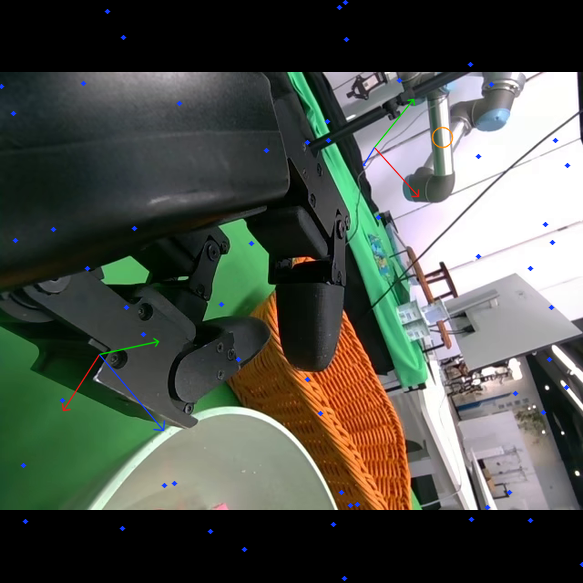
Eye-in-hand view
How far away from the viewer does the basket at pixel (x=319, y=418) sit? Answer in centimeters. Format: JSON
{"value_cm": 27.3}
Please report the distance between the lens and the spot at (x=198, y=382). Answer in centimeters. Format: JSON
{"value_cm": 11.1}
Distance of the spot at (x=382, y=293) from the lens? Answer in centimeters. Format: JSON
{"value_cm": 88.0}
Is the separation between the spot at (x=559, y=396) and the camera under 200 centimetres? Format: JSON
{"value": false}
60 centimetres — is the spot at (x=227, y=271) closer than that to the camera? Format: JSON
{"value": true}
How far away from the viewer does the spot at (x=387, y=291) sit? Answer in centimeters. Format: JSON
{"value_cm": 87.0}
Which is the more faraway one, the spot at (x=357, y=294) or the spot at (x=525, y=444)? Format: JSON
{"value": "spot at (x=525, y=444)"}
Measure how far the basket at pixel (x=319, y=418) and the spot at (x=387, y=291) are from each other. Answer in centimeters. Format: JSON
{"value_cm": 63.9}
